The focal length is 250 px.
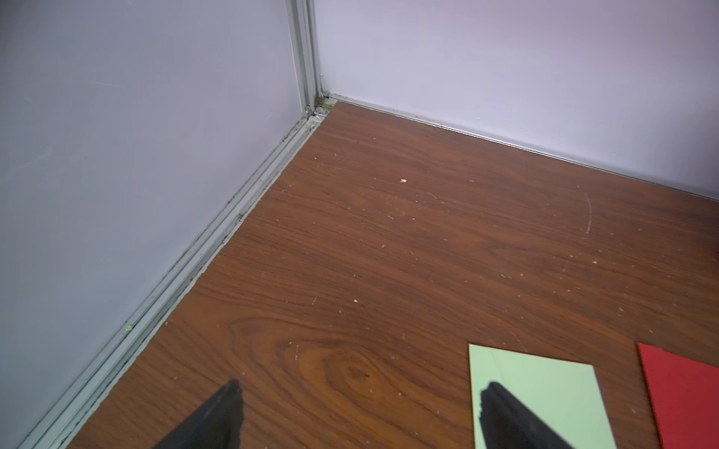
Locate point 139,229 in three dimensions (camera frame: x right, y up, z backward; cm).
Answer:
(-23.9, 1.4, -27.2)

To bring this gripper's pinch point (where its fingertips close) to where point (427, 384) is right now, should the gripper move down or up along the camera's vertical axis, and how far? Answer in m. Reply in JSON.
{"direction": "down", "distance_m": 0.063}

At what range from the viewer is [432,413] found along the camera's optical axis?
20.7 cm

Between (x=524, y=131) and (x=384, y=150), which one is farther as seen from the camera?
(x=524, y=131)

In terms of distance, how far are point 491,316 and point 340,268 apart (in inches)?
6.25

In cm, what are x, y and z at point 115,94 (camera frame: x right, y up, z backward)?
(-21.4, 12.2, -22.0)

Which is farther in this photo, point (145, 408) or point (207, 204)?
point (207, 204)

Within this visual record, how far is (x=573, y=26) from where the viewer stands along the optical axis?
32.7 centimetres

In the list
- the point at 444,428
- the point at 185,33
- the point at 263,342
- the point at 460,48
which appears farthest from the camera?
the point at 460,48

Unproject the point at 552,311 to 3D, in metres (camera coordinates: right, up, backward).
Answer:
(0.194, -0.064, -0.255)

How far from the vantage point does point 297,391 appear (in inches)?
8.34

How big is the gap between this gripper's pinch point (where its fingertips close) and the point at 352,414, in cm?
13.6

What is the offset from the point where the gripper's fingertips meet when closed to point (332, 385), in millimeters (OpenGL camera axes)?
(-24, -63, -120)

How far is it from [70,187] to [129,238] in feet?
0.22

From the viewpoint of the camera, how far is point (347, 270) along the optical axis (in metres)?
0.27

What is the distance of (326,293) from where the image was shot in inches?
10.16

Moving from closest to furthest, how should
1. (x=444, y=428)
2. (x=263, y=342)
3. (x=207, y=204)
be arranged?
(x=444, y=428) → (x=263, y=342) → (x=207, y=204)

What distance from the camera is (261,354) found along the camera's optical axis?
22.5 cm

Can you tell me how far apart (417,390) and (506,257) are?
0.559 ft

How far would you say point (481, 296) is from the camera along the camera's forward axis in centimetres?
26.1

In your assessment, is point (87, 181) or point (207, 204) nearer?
point (87, 181)

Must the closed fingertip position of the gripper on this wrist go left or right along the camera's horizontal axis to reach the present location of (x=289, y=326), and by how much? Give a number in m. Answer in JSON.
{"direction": "left", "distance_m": 0.067}

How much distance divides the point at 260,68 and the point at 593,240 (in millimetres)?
485

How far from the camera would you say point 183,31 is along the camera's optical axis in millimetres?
256

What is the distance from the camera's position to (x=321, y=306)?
25.0 centimetres

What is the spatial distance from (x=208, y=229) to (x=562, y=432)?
42.6 cm

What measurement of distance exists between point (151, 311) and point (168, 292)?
2.2 centimetres
